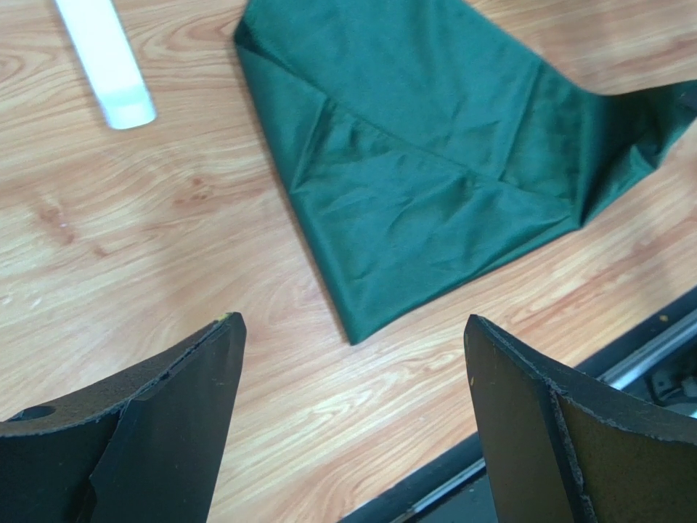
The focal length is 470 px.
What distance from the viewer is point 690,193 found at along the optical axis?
51.7cm

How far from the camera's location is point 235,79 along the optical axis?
0.341 m

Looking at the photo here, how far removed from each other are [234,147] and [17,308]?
17.2 cm

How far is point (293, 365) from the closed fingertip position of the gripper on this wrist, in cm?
21.8

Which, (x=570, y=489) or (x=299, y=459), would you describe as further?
(x=299, y=459)

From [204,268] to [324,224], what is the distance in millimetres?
94

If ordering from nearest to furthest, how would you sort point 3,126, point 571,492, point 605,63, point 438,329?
point 571,492 → point 3,126 → point 438,329 → point 605,63

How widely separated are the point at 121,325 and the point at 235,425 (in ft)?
0.346

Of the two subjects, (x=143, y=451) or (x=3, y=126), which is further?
(x=3, y=126)

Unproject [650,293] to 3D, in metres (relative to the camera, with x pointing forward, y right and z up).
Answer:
(0.494, 0.323, -0.034)

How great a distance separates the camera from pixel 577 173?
1.489ft

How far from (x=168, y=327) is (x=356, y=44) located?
0.256 meters

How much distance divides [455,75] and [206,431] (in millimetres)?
378

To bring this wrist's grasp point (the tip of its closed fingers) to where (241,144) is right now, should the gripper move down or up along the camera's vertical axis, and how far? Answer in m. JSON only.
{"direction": "up", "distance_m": 0.104}

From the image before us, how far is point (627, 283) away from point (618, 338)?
0.057 m

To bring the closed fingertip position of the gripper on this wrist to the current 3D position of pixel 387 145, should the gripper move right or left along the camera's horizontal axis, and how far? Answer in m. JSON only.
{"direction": "right", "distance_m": 0.030}

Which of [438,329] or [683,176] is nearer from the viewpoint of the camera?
[438,329]

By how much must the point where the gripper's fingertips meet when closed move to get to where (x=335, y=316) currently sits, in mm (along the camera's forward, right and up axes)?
(218, -12, -22)

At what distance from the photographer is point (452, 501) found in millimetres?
402

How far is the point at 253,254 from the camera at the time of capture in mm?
345

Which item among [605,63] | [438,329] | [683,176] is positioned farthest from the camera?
[683,176]

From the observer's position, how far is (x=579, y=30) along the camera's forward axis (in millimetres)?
459

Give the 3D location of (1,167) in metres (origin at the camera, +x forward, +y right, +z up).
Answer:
(0.290, -0.213, 0.058)

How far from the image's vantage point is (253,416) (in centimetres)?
34.4

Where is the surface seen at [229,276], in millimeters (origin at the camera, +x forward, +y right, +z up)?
(339, -85, -11)

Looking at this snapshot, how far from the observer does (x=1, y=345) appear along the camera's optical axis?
0.289 m

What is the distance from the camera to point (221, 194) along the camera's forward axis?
337 millimetres
